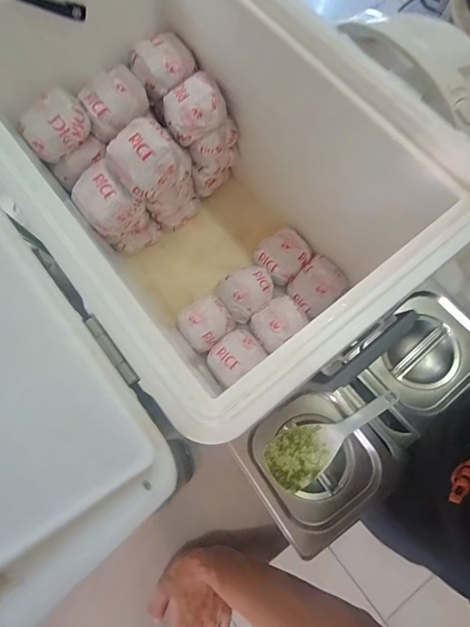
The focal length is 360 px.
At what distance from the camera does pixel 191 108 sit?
17.65 inches

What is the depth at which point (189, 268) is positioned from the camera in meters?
0.602

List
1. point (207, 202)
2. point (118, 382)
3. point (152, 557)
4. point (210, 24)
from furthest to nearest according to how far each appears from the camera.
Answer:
point (152, 557) > point (207, 202) > point (210, 24) > point (118, 382)

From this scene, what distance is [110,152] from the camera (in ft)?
1.422

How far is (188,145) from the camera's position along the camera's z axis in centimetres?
47.8

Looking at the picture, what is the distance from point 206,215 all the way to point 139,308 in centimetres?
38.2

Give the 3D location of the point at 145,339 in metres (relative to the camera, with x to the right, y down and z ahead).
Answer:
(-0.064, 0.018, 0.260)

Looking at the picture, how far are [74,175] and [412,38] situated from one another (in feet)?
1.491

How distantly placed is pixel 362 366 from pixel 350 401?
0.629ft

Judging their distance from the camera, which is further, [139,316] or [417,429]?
[417,429]

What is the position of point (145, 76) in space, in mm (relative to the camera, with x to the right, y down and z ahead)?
(-115, -304, 465)

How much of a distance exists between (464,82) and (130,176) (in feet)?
1.341

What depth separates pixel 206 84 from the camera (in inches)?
17.38

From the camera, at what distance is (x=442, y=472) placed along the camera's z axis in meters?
0.432

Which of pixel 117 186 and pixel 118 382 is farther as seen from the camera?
pixel 117 186

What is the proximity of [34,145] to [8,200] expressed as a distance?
193 millimetres

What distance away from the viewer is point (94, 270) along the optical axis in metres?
0.273

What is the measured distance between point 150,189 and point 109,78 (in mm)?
147

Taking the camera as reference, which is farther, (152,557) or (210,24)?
(152,557)

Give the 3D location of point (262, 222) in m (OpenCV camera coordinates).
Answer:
(0.045, -0.148, 0.587)

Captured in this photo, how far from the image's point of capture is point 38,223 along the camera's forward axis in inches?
11.08

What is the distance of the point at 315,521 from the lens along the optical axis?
0.436m

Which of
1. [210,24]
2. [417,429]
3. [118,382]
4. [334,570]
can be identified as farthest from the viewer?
[334,570]
